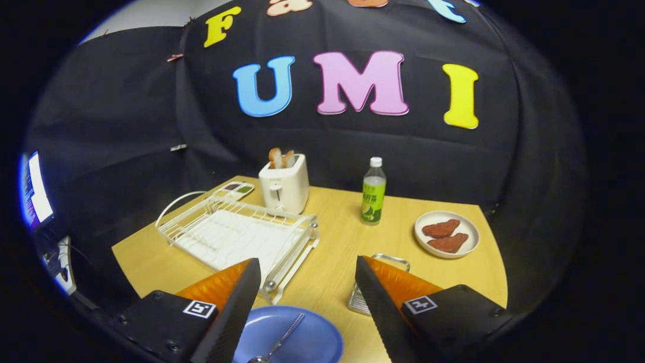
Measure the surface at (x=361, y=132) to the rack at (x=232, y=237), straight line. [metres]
0.612
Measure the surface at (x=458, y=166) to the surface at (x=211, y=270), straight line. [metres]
0.924
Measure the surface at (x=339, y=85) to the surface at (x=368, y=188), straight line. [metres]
0.466
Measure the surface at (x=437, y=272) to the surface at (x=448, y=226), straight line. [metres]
0.179
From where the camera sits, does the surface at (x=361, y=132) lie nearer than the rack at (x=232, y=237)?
No.
